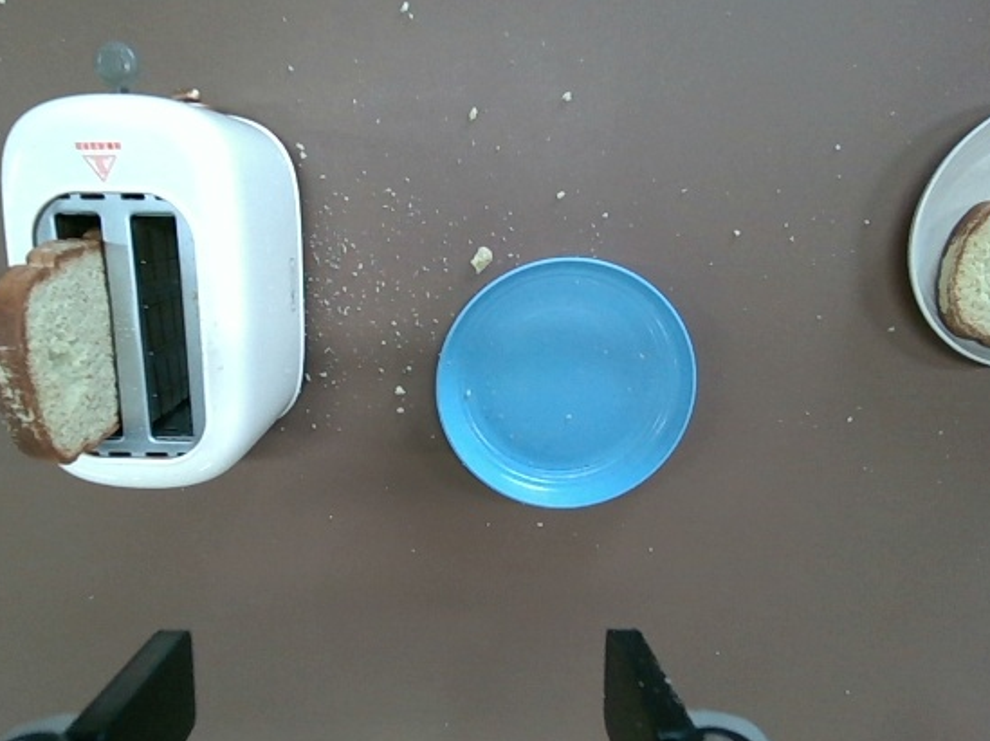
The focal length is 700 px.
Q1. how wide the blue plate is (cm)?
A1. 19.6 cm.

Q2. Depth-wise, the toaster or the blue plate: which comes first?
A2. The toaster.

